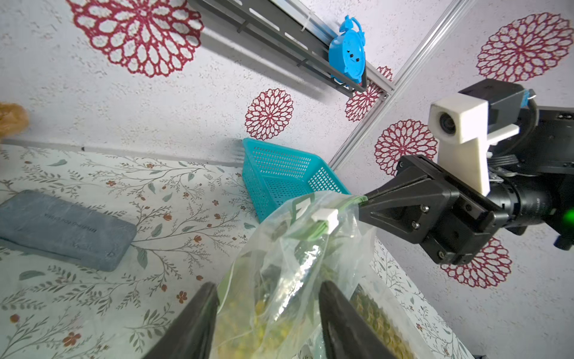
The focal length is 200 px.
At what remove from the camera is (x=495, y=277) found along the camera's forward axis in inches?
22.59

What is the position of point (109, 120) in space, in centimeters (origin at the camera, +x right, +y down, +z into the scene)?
(-35.8, -11.9, 44.0)

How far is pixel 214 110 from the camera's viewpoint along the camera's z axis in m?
0.528

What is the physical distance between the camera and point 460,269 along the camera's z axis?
630mm

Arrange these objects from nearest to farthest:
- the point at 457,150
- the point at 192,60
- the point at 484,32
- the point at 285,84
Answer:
1. the point at 457,150
2. the point at 192,60
3. the point at 285,84
4. the point at 484,32

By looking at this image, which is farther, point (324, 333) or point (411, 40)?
point (411, 40)

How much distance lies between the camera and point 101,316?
0.863ft

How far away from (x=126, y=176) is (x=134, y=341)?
0.292 m

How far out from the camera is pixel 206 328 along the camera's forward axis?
0.080 meters

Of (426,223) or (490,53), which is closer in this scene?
(426,223)

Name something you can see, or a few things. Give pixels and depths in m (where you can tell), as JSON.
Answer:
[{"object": "pineapple", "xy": [245, 329]}, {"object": "grey block", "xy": [62, 227], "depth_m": 0.282}, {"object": "blue alarm clock", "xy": [346, 58], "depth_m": 0.469}, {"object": "floral table cover", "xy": [93, 295], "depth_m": 0.274}, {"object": "wall shelf", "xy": [279, 34], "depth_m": 0.347}, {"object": "white slider", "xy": [326, 217]}]

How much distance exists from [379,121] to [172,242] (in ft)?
2.795

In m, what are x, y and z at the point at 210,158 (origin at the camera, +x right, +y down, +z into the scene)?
(-0.194, -0.057, 0.618)

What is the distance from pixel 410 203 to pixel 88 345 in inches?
15.31

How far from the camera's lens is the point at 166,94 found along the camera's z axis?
0.455 metres

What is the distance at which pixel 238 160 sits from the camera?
0.673 metres

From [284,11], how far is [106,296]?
0.545 m

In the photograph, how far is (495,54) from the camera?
0.590 meters
